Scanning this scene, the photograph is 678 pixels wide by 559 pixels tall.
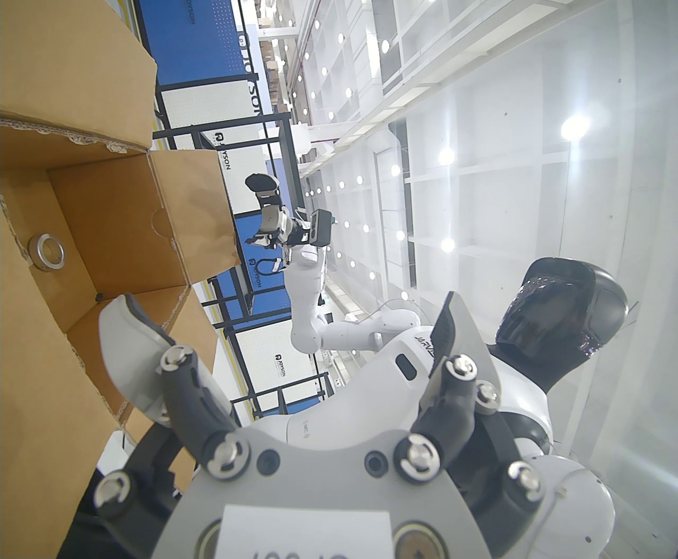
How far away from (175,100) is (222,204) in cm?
298.7

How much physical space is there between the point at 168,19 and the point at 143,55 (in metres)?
3.27

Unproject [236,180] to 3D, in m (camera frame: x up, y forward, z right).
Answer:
(1.203, 2.918, -1.017)

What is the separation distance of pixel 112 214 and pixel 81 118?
0.736 feet

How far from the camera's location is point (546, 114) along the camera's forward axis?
2.36 meters

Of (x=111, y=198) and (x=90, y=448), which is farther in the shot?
(x=111, y=198)

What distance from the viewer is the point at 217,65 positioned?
2474mm

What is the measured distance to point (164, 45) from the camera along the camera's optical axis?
229.0 cm

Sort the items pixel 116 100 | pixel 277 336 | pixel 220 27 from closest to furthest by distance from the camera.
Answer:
pixel 116 100, pixel 220 27, pixel 277 336

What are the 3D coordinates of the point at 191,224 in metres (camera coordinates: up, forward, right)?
(0.108, 0.451, -0.239)

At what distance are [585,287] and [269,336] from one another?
3450mm

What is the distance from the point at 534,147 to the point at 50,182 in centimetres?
372.4

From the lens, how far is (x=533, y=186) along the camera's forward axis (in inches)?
106.77

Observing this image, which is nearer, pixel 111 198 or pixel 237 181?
pixel 111 198

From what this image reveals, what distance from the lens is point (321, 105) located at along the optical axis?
6.33 metres

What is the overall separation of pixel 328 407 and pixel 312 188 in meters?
7.53

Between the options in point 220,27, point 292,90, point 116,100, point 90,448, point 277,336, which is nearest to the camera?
point 90,448

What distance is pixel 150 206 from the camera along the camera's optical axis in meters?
0.40

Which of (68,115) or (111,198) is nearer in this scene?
(68,115)

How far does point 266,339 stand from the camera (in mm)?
3558

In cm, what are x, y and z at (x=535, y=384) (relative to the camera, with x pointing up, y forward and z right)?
(-18.5, 44.9, 39.1)

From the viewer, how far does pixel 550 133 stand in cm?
238.3

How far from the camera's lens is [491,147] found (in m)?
3.04
